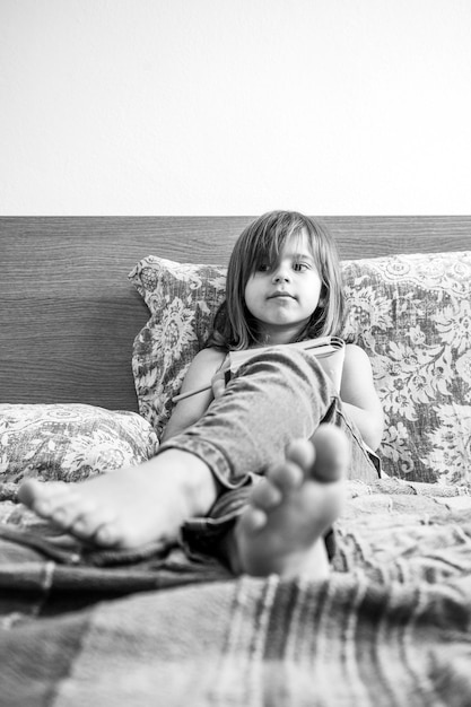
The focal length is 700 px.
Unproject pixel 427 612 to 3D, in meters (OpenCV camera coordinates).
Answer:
(0.12, 0.17, 0.45)

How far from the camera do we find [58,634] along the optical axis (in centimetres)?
40

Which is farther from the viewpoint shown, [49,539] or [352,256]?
[352,256]

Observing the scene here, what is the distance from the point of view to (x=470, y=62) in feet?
5.92

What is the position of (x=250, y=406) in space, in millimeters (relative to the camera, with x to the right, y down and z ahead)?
(15, 55, 737)

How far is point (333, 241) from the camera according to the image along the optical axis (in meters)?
1.50

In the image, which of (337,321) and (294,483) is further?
(337,321)

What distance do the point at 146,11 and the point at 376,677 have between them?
5.91 feet

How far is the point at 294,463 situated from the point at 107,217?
1.28 m

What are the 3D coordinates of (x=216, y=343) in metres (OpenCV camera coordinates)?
(-0.04, -0.02, 1.38)

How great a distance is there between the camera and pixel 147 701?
1.16ft

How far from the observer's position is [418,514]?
812 millimetres

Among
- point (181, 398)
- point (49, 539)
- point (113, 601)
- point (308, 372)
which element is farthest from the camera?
point (181, 398)

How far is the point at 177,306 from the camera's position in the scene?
57.3 inches

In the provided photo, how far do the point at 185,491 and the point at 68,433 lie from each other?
1.56ft

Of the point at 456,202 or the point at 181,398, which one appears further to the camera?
the point at 456,202

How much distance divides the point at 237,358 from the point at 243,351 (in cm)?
2

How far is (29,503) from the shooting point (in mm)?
583

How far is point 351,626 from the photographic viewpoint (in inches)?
17.2

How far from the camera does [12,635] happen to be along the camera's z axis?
0.40 meters

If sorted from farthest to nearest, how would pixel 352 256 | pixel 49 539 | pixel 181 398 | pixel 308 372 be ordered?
pixel 352 256 → pixel 181 398 → pixel 308 372 → pixel 49 539

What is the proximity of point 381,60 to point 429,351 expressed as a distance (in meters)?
0.89

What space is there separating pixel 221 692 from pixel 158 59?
68.4 inches
